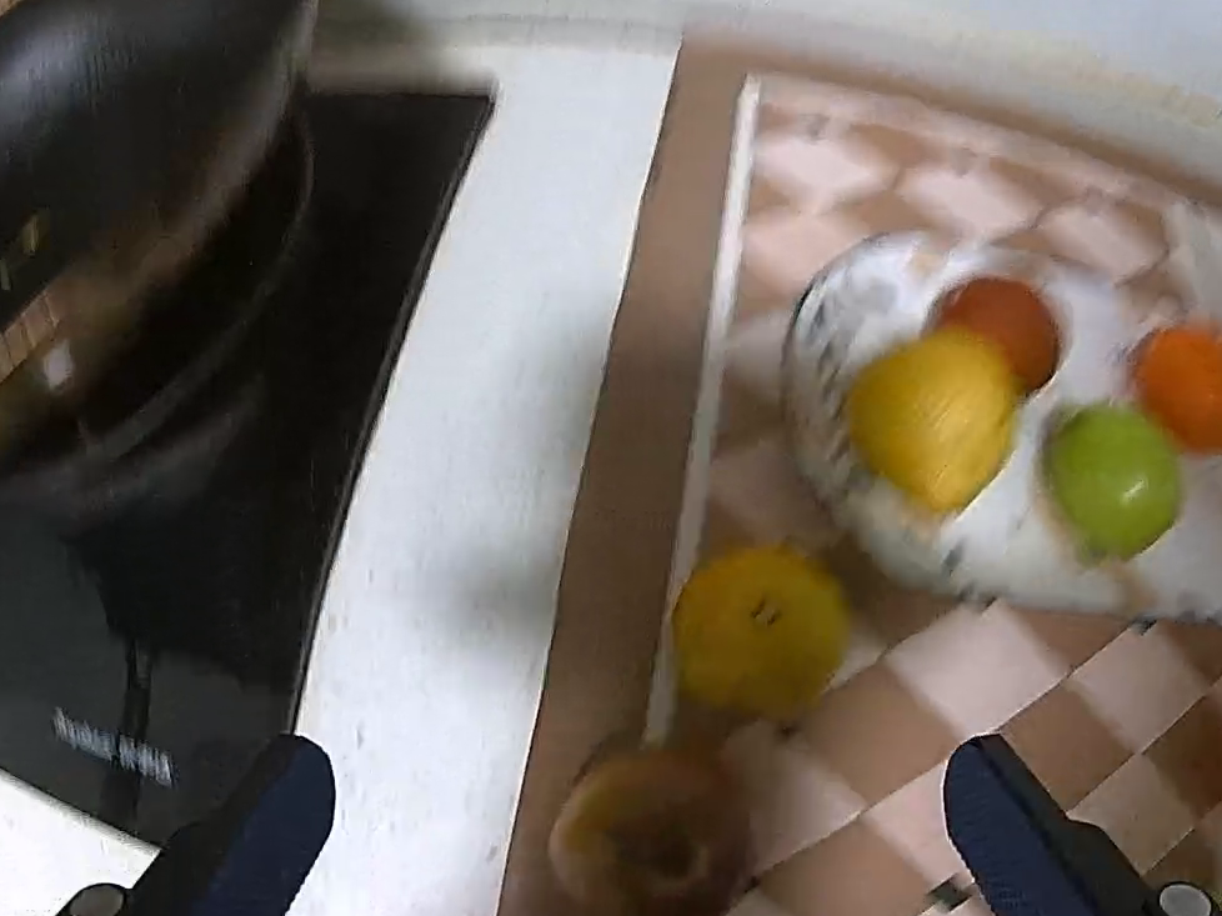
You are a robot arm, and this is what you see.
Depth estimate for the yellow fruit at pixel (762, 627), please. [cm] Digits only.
22.6
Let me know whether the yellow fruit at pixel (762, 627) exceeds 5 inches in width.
No.
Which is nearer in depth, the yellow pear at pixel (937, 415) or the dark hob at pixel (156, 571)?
yellow pear
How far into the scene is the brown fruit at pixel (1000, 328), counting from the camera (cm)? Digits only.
26.5
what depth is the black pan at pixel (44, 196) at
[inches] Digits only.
11.1
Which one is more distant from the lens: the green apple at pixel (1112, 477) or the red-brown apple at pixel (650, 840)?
green apple
